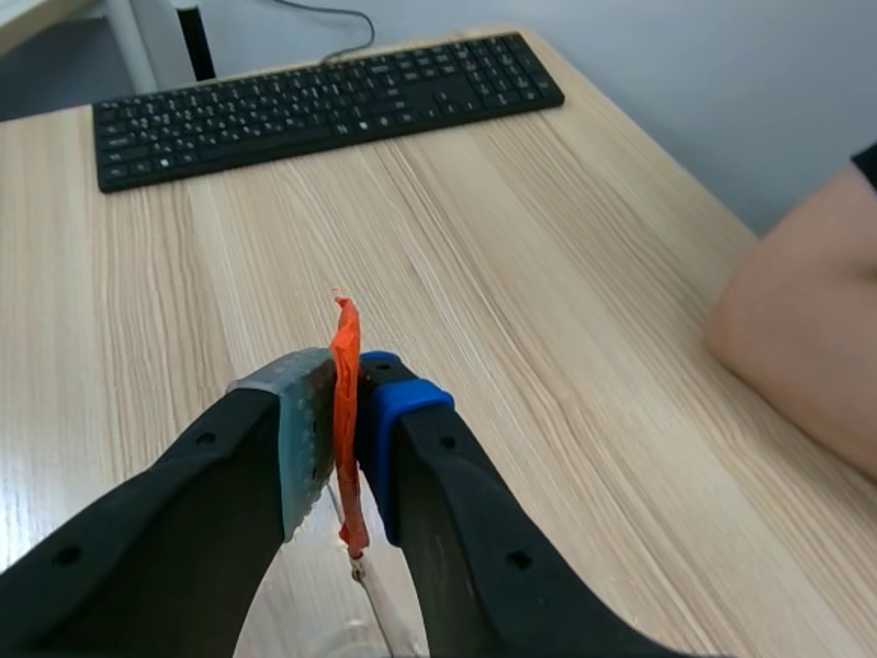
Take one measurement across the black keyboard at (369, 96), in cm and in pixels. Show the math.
True size ≈ 41.7 cm
Edges: (95, 149), (542, 63)
Size in pixels = √((542 − 95)² + (149 − 63)²) = 455 px
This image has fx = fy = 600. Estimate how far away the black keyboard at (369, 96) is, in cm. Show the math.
Depth = focal length × true size / size in pixels = 600 × 41.7 / 455 = 55.0 cm
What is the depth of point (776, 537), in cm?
30.9
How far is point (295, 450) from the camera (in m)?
0.108
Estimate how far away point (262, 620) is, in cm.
28.9
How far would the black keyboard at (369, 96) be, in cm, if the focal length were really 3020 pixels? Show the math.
Depth = focal length × true size / size in pixels = 3020 × 41.7 / 455 = 276.8 cm
